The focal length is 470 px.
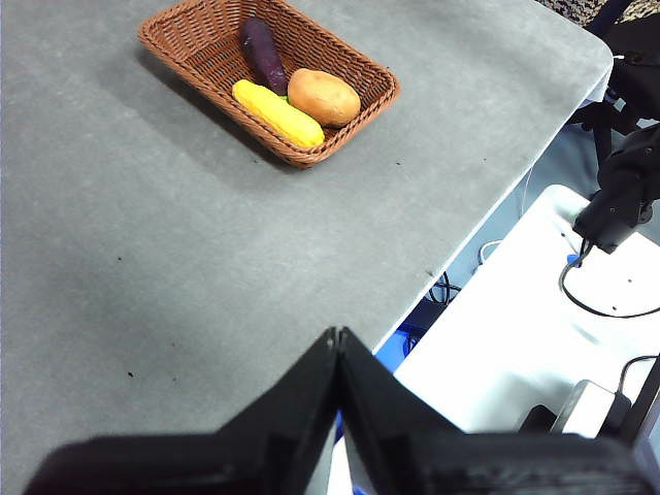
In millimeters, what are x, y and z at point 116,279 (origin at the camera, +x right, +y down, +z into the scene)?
(-216, 31, 459)

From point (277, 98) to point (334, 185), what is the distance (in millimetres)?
138

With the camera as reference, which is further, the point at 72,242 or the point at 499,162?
the point at 499,162

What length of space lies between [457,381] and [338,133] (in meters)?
0.30

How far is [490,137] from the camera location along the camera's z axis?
25.43 inches

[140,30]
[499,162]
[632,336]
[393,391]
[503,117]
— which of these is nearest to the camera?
[393,391]

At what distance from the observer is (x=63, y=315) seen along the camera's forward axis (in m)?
0.43

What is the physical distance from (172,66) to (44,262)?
0.26 meters

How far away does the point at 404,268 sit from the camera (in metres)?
0.52

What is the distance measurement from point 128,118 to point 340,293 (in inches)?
13.07

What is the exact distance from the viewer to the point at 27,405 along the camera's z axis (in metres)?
0.39

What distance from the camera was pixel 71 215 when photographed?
19.14 inches

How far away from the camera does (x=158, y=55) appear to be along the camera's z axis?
1.814 ft

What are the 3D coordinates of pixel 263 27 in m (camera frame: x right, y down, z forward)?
(-0.102, -0.304, 0.647)

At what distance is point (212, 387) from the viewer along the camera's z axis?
424 mm

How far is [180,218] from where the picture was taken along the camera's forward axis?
50.5 cm

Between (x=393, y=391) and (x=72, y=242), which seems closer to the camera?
(x=393, y=391)
